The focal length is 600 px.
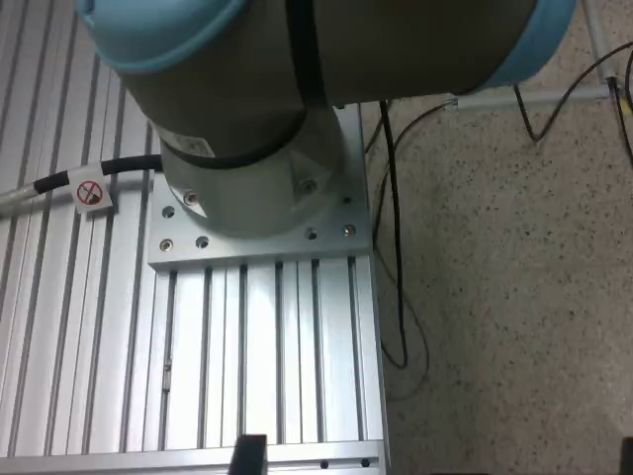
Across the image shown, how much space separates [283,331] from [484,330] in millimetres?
859

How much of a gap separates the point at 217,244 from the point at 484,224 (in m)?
0.958

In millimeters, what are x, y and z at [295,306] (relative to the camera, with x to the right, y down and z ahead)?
(-16, 54, 484)

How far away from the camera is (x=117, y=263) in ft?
1.694

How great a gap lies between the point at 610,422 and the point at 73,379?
1039 mm

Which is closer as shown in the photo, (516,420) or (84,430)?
(84,430)

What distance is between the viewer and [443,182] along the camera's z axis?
1.377m

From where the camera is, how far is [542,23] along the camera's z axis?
264mm

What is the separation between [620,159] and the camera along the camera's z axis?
1.351 meters

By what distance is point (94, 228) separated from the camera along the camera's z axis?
53.2 centimetres

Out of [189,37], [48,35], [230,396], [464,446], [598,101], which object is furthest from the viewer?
[598,101]

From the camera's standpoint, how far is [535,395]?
3.905 ft

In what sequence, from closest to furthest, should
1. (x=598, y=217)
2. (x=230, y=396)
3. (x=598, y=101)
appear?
(x=230, y=396) < (x=598, y=217) < (x=598, y=101)

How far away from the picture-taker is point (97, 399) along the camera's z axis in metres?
0.476

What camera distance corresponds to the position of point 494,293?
4.170ft

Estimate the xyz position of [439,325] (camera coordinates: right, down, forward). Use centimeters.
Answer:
(25.8, 17.8, 126.0)

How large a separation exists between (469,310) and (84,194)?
3.047 ft

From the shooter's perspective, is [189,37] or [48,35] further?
[48,35]

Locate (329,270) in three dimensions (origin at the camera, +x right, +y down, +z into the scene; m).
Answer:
(0.012, 0.025, 0.491)

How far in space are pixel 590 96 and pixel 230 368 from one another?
4.080ft

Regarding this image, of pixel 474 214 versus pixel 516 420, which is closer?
pixel 516 420

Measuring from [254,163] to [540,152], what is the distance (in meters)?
1.132

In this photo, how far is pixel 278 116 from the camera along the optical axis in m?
0.360
